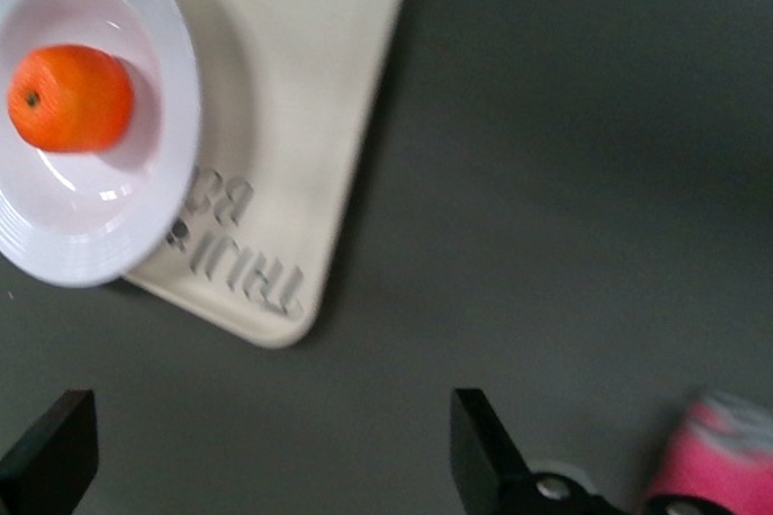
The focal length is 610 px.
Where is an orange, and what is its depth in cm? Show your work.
Location: (69, 91)
Endpoints: (8, 97), (133, 97)
Size in the image = 133 - 8 = 125 px
True size ≈ 7.3 cm
Distance from the camera = focal length * true size / size in the image = 610 * 7.3 / 125 = 35.6 cm
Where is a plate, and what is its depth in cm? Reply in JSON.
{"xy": [75, 218], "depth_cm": 40.7}
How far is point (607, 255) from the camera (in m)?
0.279
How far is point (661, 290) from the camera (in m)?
0.270
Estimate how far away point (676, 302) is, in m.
0.268
